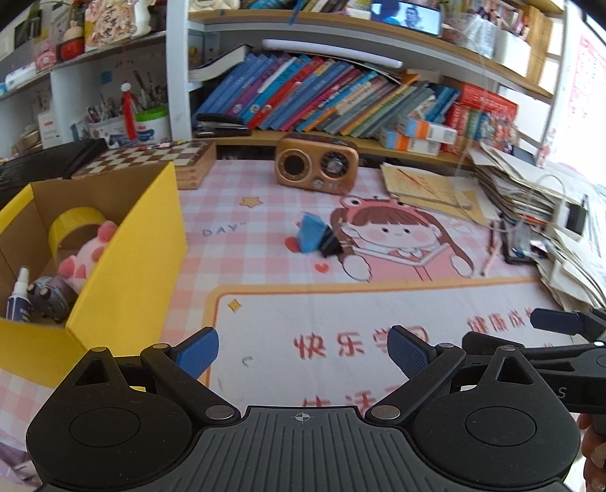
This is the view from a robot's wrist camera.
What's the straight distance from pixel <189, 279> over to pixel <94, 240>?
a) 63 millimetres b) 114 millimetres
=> b) 114 millimetres
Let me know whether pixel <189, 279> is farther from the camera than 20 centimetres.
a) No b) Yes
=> b) Yes
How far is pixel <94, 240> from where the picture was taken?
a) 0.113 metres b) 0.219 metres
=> b) 0.219 metres
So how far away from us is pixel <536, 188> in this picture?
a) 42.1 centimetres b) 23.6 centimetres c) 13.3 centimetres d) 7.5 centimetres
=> a) 42.1 centimetres
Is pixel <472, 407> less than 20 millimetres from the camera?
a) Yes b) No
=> b) No
